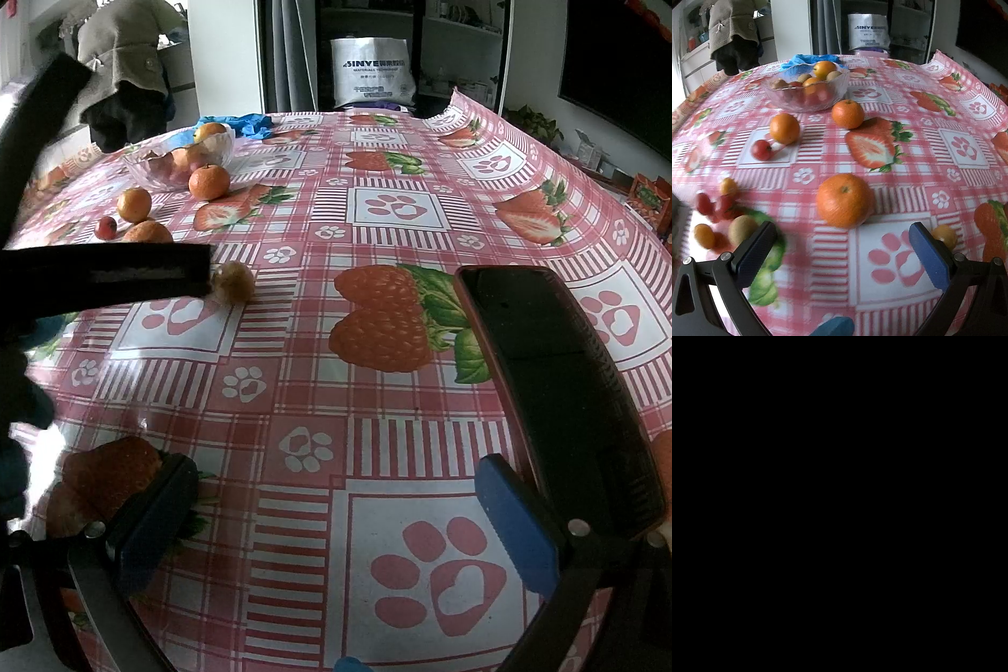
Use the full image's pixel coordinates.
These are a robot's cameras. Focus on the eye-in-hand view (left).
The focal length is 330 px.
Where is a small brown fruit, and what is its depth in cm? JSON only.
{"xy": [235, 282], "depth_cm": 15.6}
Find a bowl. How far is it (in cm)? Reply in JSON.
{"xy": [151, 177], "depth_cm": 25.5}
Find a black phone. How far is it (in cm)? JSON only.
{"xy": [557, 385], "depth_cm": 12.4}
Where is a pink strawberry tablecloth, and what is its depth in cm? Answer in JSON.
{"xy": [397, 204], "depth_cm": 24.1}
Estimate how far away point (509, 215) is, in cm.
23.3
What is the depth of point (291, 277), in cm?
18.1
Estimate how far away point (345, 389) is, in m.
0.137
